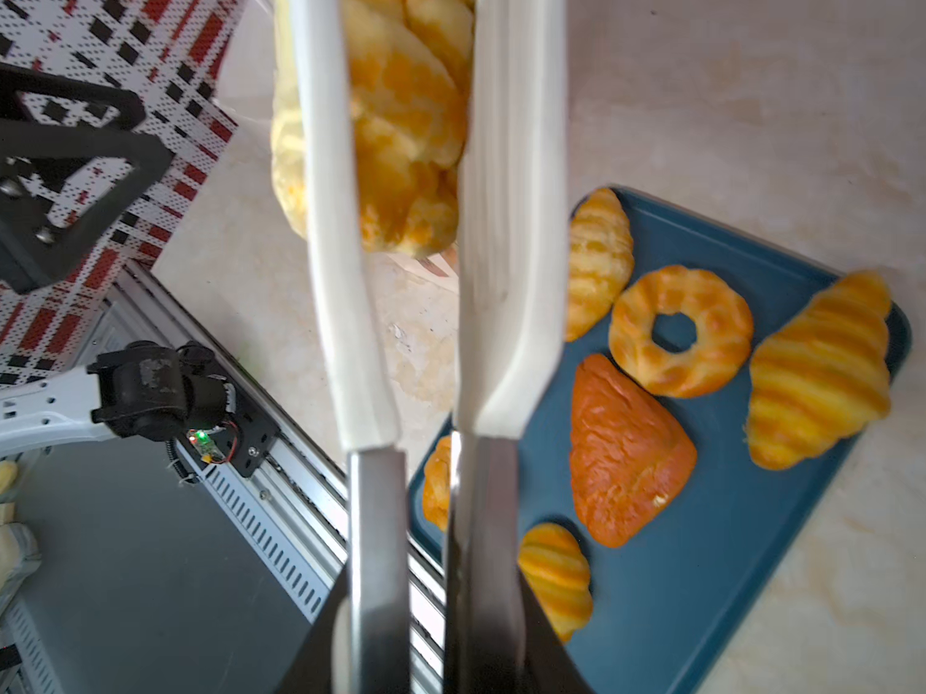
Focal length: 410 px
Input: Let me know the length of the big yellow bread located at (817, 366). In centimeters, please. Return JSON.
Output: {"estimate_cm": 11.4}
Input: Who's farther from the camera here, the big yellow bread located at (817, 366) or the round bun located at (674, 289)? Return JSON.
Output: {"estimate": "round bun"}
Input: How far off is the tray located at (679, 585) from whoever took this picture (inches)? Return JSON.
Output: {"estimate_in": 13.1}
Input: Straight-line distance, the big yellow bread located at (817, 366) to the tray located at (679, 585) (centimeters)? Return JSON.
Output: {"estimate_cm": 18.8}
